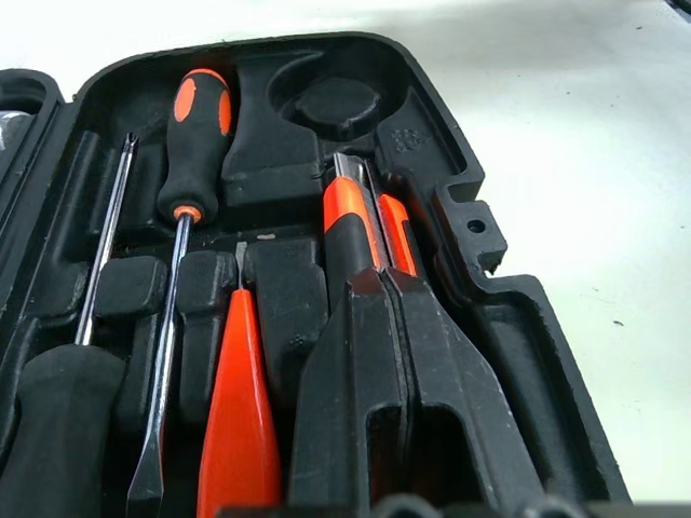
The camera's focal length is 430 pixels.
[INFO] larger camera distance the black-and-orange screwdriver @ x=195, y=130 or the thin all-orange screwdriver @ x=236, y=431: the black-and-orange screwdriver
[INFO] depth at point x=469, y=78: 21.3 cm
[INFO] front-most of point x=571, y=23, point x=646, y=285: point x=646, y=285
